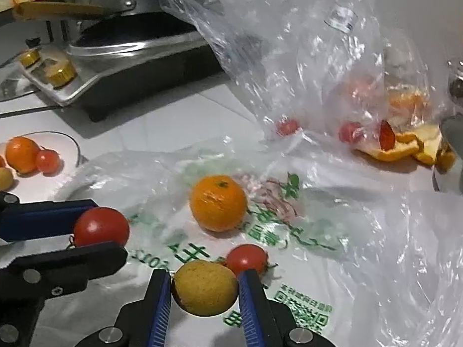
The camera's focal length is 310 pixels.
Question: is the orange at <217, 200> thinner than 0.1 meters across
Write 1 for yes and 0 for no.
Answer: 1

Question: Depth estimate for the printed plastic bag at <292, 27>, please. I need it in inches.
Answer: The printed plastic bag at <292, 27> sits about 11.4 inches away.

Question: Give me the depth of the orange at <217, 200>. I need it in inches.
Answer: Somewhere near 8.9 inches.

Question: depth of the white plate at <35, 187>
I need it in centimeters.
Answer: Close to 29.5 centimeters.

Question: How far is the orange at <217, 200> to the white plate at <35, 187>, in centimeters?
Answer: roughly 20.3 centimeters

